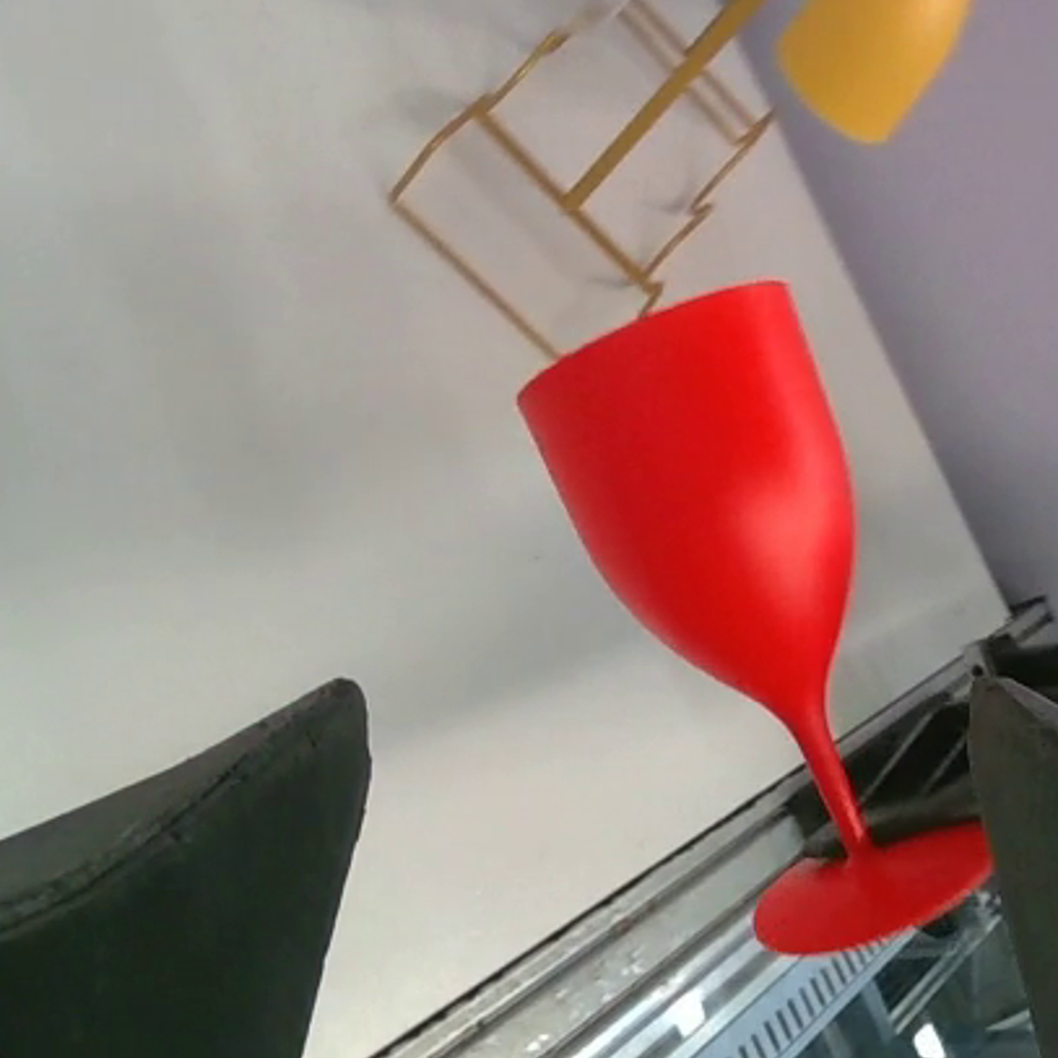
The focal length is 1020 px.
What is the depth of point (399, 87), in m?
0.605
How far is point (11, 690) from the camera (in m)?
0.373
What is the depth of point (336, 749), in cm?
13.4
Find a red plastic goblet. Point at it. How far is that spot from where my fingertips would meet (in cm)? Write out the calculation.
Where the fingertips would meet: pixel (666, 705), depth ≈ 14.9 cm
Red plastic goblet: pixel (687, 435), depth ≈ 24.9 cm
Forward = object depth − fingertip depth = 24.9 − 14.9 = 10.0 cm
Right of the fingertips ≈ 0.4 cm
Down from the fingertips ≈ -5.4 cm
Distance = √(forward² + right² + down²) = √(10.0² + 0.4² + (-5.4)²) = 11.4 cm
